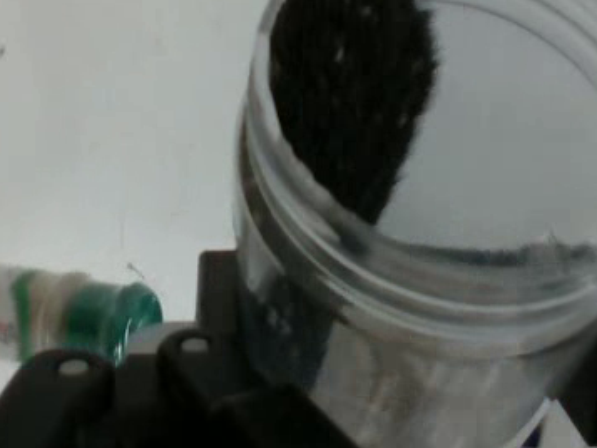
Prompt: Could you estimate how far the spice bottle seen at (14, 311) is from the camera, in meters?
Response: 0.364 meters.

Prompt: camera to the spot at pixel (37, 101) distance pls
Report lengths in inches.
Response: 18.3 inches.

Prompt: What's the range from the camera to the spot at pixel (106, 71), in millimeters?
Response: 517 millimeters.

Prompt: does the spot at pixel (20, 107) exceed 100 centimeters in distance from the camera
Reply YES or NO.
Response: NO.

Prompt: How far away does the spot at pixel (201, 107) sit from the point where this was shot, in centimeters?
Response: 62.7 centimeters.

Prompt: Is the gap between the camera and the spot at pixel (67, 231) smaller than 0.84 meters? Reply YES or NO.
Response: YES.

